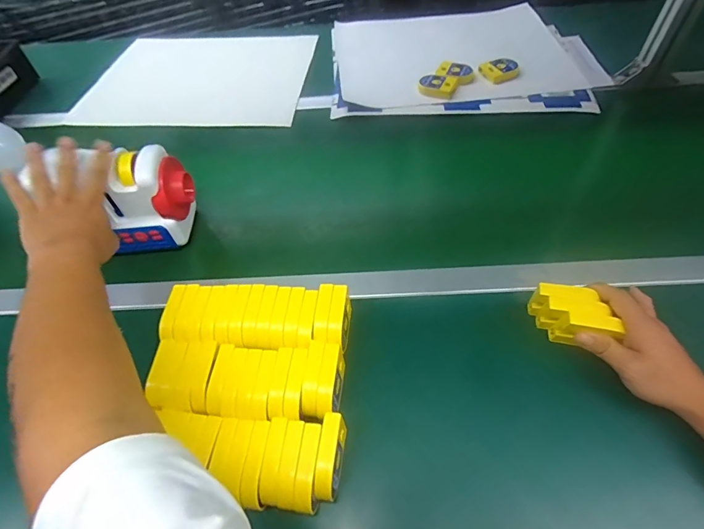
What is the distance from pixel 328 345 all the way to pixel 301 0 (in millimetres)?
1006

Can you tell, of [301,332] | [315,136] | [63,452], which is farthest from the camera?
[315,136]

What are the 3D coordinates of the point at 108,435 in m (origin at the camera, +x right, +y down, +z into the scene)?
(-0.154, 0.108, 0.252)

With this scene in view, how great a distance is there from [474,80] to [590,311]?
548mm

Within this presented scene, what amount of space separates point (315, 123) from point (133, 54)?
568 millimetres

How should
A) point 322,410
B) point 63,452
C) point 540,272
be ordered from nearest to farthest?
point 63,452, point 322,410, point 540,272

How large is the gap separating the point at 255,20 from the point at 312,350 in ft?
3.437

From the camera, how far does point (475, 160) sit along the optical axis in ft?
2.464

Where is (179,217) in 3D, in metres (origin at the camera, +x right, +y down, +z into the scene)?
(-0.239, -0.066, 0.553)

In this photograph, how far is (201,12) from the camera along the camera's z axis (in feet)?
3.622

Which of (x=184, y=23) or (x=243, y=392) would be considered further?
(x=184, y=23)

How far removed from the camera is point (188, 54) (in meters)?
0.999

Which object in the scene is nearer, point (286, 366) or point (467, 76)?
point (286, 366)

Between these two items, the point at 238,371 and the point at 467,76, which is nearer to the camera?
the point at 238,371

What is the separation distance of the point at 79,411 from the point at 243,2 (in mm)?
1148

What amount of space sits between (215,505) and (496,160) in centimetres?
71.2

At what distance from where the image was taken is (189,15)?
1111 mm

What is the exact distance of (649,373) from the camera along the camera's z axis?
392mm

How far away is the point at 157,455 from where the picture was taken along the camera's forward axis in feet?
0.746

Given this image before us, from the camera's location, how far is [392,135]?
75.8 cm

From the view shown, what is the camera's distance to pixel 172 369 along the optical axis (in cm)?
42.9

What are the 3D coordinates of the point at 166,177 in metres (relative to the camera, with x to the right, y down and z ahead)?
(-0.244, -0.114, 0.524)

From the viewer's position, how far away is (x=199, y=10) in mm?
1101
